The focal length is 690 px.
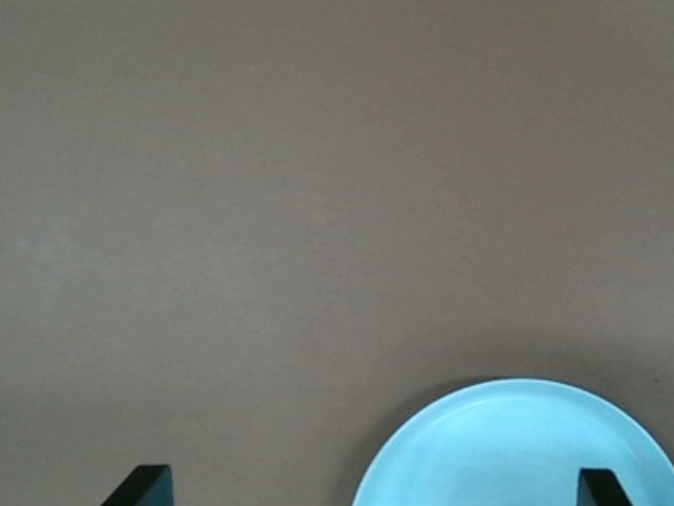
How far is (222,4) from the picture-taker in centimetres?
41.6

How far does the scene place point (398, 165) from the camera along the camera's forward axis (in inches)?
15.59

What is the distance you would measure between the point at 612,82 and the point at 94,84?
30.5 cm

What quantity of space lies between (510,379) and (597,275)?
7.8cm

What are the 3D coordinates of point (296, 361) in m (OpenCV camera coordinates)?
(-0.022, 0.061, 0.391)

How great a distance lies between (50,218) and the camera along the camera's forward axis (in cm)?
41.4

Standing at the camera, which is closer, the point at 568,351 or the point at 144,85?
the point at 568,351

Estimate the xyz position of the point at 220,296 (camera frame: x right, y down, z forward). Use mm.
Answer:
(-65, 24, 399)

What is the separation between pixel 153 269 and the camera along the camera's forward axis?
1.327 ft

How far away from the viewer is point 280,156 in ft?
1.324

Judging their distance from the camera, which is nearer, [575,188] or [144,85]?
[575,188]

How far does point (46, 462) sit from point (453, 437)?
0.226 m

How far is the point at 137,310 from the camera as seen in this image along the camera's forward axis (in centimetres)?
40.3

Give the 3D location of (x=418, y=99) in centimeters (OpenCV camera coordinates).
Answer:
(4.8, -9.0, 39.8)

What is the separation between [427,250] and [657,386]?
0.151m

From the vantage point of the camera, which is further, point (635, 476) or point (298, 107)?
point (298, 107)

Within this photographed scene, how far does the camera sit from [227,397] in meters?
0.393

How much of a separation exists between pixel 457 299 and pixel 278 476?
13.9cm

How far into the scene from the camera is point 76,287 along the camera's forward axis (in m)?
0.408

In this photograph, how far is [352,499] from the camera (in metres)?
0.381

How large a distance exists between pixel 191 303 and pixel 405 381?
12.9cm
